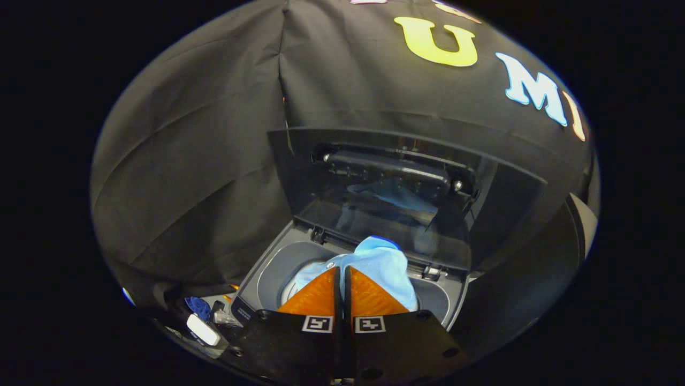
What's the z-distance of point <416, 90> from the camera? -> Approximately 465 millimetres
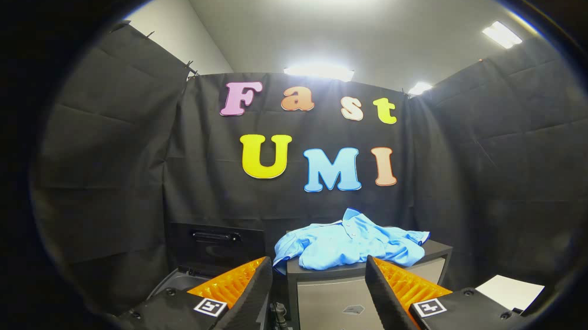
What's the z-distance of point <458, 173> from the camera? -> Approximately 808 millimetres
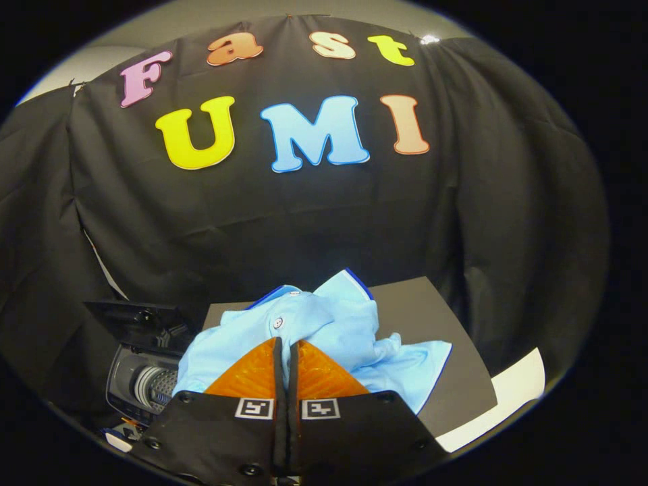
What's the z-distance of point <195, 118> from the camera? -> Approximately 602 millimetres
